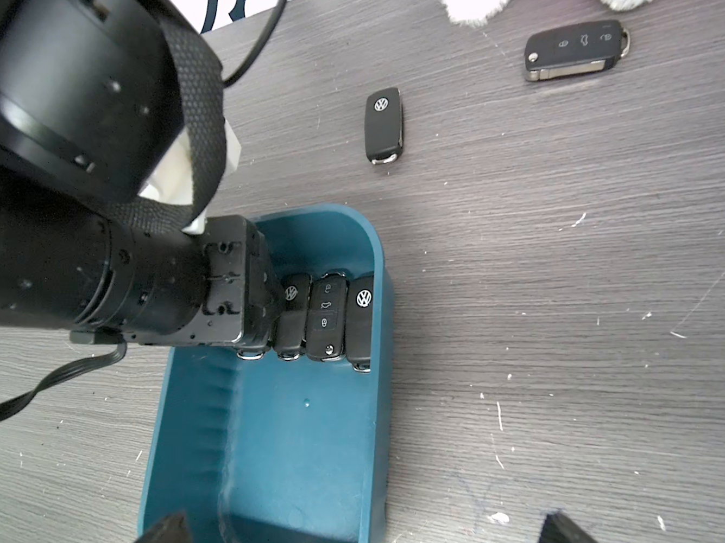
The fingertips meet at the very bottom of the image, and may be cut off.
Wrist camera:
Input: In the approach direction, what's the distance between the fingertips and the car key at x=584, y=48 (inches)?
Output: 10.4
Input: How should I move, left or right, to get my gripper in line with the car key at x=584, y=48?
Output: right
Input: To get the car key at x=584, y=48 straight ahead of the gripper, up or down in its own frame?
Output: up
